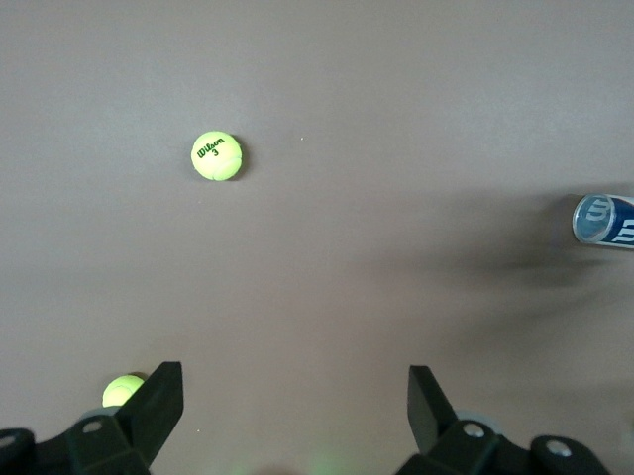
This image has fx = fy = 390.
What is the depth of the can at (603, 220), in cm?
56.2
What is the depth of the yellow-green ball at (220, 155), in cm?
52.3
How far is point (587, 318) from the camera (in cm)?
63.2
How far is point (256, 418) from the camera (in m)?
0.67
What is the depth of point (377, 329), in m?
0.63
